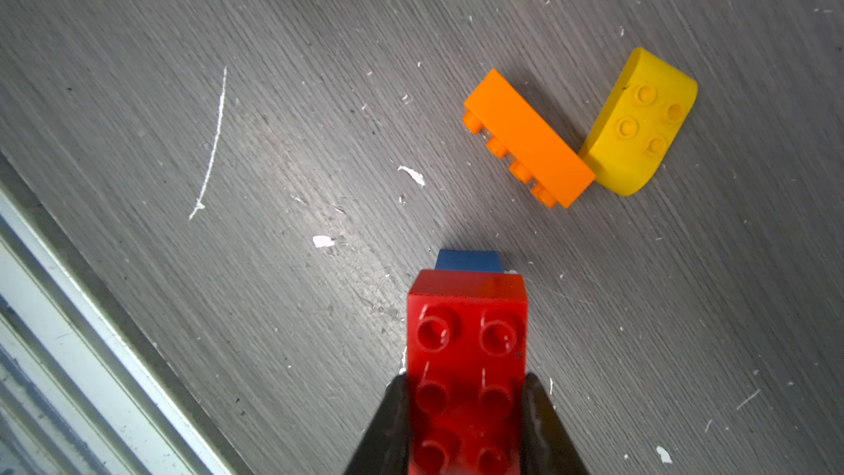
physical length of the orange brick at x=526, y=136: 2.4 inches
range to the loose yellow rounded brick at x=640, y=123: 6.1 inches
